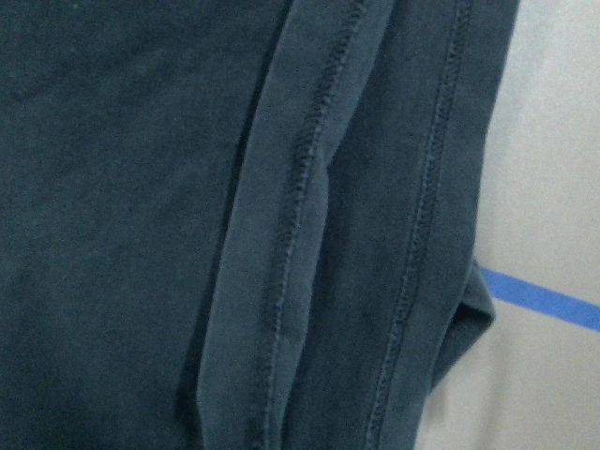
Q1. How far from the camera would you say the spot at pixel column 407, row 378 is in inches?
A1. The distance between the camera and the spot at pixel column 407, row 378 comes out to 5.8 in.

Q2. Please report the distance between the lens and the spot at pixel column 100, row 157. Report lengths in inches.
A2. The camera is separated from the spot at pixel column 100, row 157 by 5.5 in.

Q3. i need the depth for the spot at pixel column 287, row 45
Report lengths in inches.
A3. The camera is separated from the spot at pixel column 287, row 45 by 5.7 in.

Q4. What distance separates the spot at pixel column 165, row 336 from the camera in inches?
A4. The depth at the spot at pixel column 165, row 336 is 5.6 in.

Q5. Estimate depth: the spot at pixel column 15, row 171. Report lengths in inches.
A5. From where the picture was taken, the spot at pixel column 15, row 171 is about 5.4 in away.

Q6. depth from camera for the spot at pixel column 65, row 259
Report lengths in inches.
A6. The distance between the lens and the spot at pixel column 65, row 259 is 5.4 in.

Q7. For this image, determine the depth of the spot at pixel column 41, row 76. Report lengths in inches.
A7. The distance between the lens and the spot at pixel column 41, row 76 is 5.4 in.

